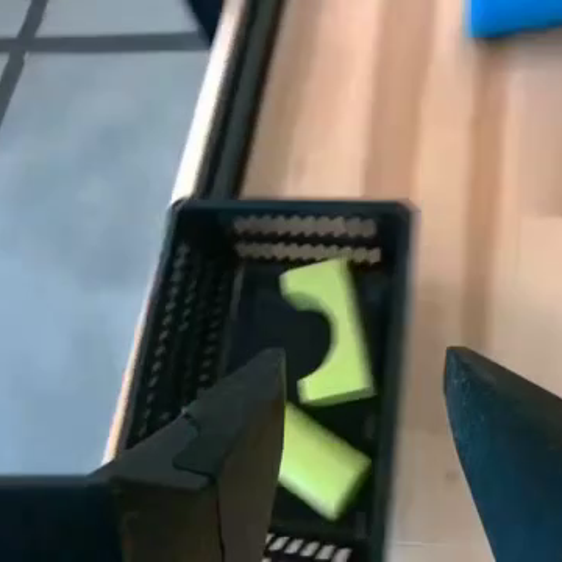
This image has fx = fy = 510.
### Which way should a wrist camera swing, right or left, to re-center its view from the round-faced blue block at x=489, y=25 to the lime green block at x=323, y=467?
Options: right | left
left

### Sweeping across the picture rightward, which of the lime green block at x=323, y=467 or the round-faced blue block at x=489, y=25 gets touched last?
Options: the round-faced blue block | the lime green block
the round-faced blue block

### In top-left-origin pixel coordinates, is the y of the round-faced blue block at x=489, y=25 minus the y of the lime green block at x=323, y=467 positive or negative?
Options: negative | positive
negative

